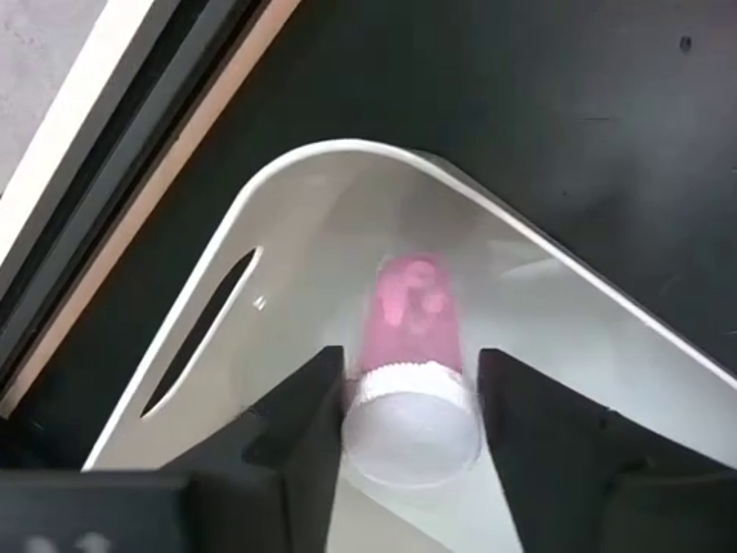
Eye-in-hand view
Guess how far the spot at pixel 366,128 is from the lens. 7.0 inches
The spot at pixel 547,177: more than 10 inches from the lens or not? Return a boolean. False
Is the spot at pixel 102,217 more distant from the camera than 11 inches? Return a boolean. False
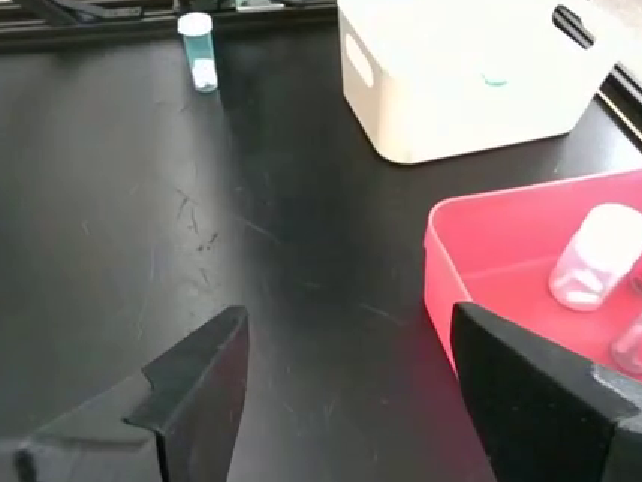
Guess how far the spot at pixel 44,189 is from the lens. 14.3 inches
The spot at pixel 5,288: more than 7 inches from the lens or not? Return a boolean. True
Is the spot at pixel 186,92 more distant from the camera than 8 inches? Return a boolean. True
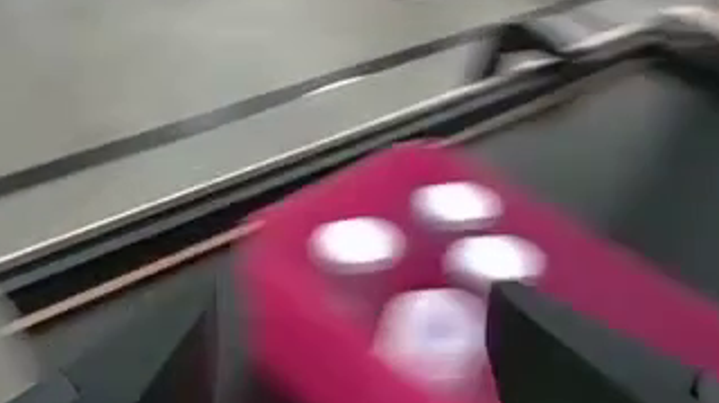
Guess how far the spot at pixel 240,264 is from the lens. 15.6 inches
The spot at pixel 262,381: more than 30 inches from the lens or not? Return a boolean. False
Is the spot at pixel 273,323 more distant from the camera than 30 inches? Return a boolean. False
